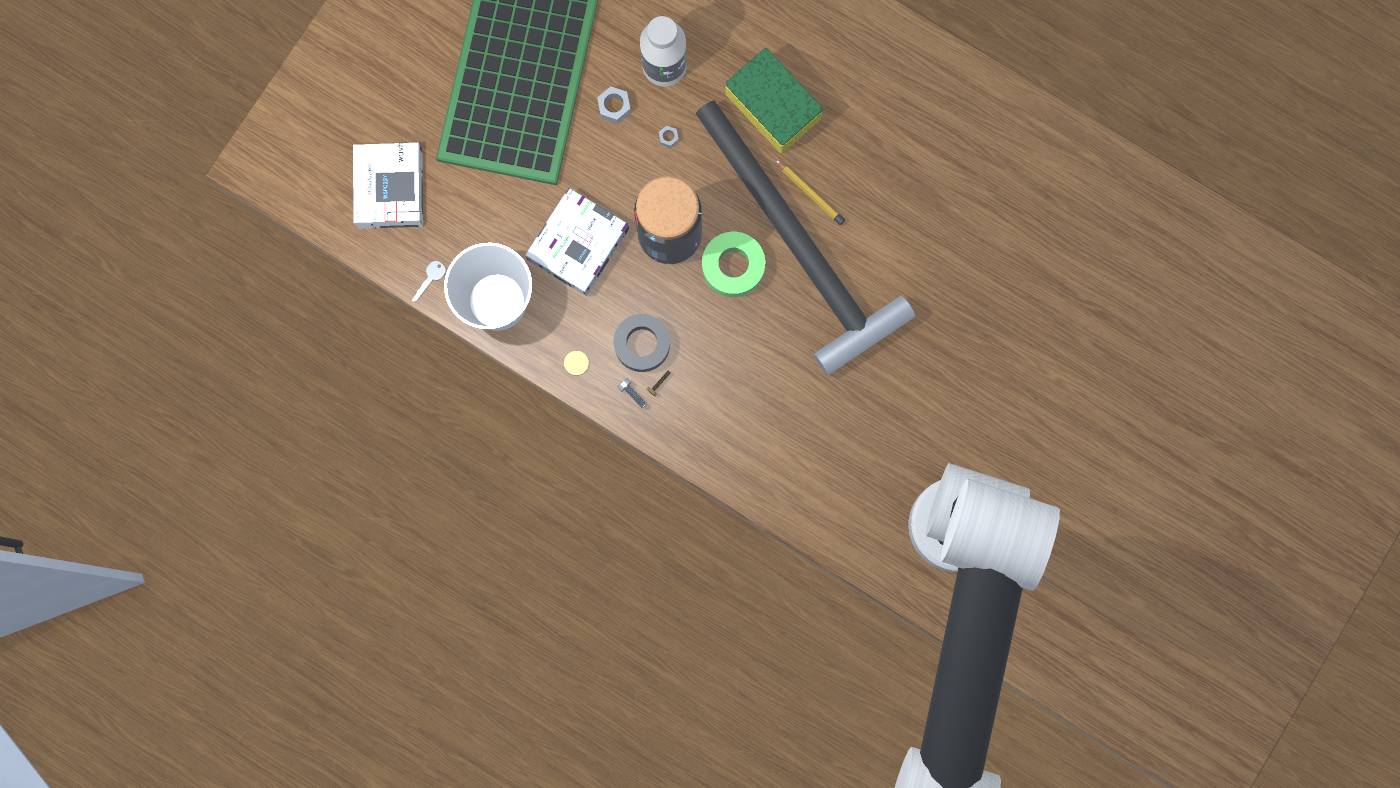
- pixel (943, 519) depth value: 1.79 metres
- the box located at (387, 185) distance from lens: 2.02 metres
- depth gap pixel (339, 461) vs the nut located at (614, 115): 0.85 metres
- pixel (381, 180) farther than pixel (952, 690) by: 0.41 metres
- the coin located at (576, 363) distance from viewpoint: 2.02 metres
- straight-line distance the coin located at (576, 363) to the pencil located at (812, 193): 0.31 metres
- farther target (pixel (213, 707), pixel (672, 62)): Pixel (213, 707)
